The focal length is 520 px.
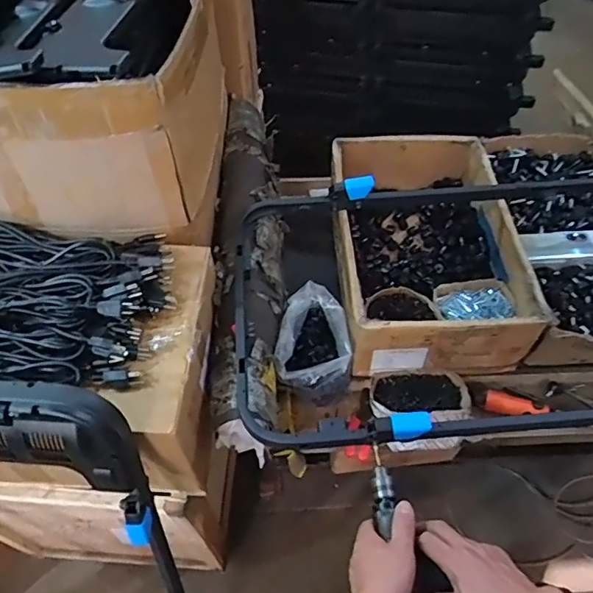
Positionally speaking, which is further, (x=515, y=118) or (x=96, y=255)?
(x=515, y=118)

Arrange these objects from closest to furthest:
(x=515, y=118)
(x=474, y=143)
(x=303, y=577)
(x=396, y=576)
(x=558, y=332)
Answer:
(x=396, y=576), (x=558, y=332), (x=474, y=143), (x=303, y=577), (x=515, y=118)

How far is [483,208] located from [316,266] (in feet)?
1.301

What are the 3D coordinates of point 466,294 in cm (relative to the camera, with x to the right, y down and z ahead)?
(34.2, -0.4, 105.7)

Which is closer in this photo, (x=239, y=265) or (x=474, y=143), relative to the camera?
(x=239, y=265)

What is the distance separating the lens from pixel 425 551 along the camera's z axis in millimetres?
629

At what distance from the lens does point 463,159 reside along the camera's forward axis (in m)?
1.225

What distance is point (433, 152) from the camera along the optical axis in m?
1.212

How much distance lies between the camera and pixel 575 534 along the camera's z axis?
4.744 ft

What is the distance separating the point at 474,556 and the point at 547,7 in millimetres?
1758

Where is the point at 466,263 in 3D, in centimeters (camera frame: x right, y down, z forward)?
(37.0, -7.3, 114.1)

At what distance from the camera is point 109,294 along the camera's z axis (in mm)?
778

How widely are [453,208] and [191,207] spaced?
2.069 feet

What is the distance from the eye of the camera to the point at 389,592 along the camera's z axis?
578mm

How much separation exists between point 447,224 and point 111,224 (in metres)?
0.755

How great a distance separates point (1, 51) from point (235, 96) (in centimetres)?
65.4

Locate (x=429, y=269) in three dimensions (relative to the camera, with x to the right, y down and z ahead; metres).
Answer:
(0.293, -0.059, 1.153)

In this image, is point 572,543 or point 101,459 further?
point 572,543

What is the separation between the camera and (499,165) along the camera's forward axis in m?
1.293

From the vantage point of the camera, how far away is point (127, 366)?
754mm

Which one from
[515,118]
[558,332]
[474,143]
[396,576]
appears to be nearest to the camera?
[396,576]

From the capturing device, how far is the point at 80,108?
71.4 cm

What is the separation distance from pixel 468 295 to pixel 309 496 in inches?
32.62
